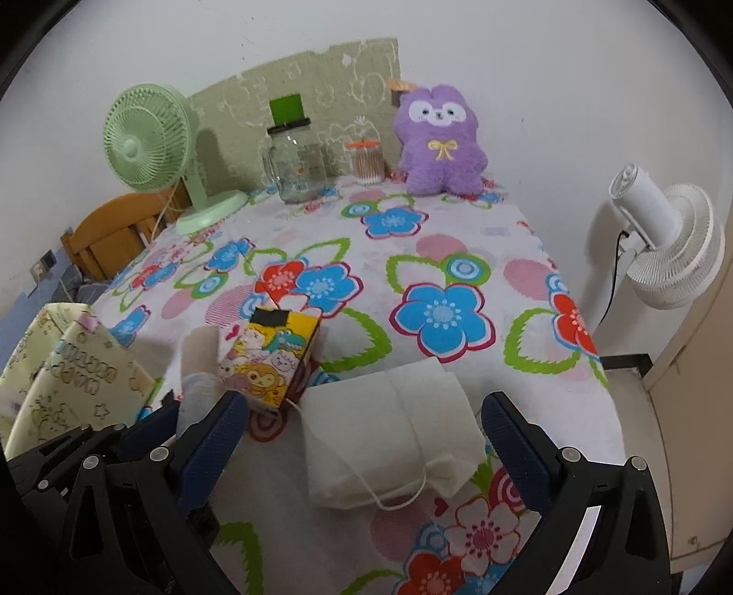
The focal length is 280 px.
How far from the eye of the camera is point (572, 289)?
1.998 feet

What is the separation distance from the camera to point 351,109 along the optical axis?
429 millimetres

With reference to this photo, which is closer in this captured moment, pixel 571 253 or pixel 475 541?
pixel 475 541

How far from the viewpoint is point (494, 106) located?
37.4 cm

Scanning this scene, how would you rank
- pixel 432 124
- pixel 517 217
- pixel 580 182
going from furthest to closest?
pixel 580 182 → pixel 432 124 → pixel 517 217

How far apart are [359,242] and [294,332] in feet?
0.523

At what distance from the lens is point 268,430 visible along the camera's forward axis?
160 mm

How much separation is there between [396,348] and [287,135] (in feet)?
1.204

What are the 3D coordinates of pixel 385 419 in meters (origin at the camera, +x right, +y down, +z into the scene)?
(0.010, 0.052, 0.131)

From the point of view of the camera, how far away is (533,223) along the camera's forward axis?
1.702ft

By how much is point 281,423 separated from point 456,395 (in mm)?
107

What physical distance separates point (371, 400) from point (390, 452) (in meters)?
0.031

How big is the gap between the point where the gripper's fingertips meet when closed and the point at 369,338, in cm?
7.7

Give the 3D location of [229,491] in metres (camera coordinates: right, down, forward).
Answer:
(-0.080, 0.106, 0.130)

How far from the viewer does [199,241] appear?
0.410 metres

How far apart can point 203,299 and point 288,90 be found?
439 mm

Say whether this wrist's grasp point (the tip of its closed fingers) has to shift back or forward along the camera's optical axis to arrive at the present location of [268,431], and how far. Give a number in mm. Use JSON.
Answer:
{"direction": "forward", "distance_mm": 30}

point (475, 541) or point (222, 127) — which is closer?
point (475, 541)

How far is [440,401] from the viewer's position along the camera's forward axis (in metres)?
0.134

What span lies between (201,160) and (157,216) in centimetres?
23.6

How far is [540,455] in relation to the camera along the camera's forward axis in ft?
0.212

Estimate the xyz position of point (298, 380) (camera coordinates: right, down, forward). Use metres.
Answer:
(-0.042, 0.043, 0.175)

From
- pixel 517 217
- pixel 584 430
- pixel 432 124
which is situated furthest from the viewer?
pixel 432 124

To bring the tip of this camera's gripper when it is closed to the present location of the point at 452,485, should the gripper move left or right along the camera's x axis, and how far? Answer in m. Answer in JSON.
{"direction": "right", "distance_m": 0.039}

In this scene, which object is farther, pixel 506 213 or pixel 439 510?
pixel 506 213

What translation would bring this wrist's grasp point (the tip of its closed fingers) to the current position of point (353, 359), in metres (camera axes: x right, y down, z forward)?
(-0.008, -0.005, 0.063)

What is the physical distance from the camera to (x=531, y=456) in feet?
0.221
